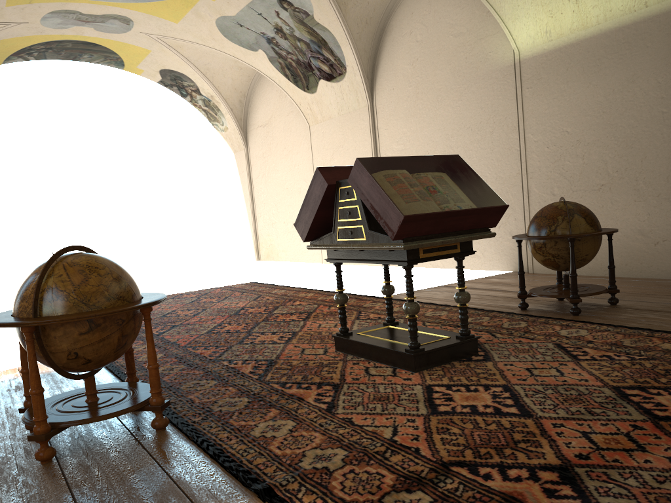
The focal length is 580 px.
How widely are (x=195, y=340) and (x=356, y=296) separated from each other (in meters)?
3.41

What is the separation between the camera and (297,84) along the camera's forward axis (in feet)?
55.0

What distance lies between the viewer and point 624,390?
422cm

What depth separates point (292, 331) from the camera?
7.53m

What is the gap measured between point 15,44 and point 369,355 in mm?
16658

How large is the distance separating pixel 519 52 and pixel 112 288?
30.7 ft

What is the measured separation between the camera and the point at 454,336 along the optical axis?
5670mm

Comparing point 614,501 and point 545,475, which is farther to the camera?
point 545,475

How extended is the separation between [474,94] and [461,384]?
8800mm

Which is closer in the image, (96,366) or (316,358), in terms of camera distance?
(96,366)

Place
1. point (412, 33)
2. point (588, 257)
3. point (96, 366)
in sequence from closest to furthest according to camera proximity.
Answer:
point (96, 366) < point (588, 257) < point (412, 33)

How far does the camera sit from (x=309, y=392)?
4872 millimetres

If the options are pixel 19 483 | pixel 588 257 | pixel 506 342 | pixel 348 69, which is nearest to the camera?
pixel 19 483

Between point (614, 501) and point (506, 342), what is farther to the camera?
point (506, 342)

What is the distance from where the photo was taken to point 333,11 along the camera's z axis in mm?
13426

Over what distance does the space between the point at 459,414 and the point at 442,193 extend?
201cm

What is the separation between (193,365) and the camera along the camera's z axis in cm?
621

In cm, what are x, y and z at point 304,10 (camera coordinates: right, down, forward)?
(-74, -603, 1385)

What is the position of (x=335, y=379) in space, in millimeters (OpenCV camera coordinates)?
(-3, 1039, 5182)

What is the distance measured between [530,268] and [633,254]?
210 centimetres

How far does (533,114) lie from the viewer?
35.4ft

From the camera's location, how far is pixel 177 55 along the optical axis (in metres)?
18.5

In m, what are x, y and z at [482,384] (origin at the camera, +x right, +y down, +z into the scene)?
(1.18, 0.97, 4.67)
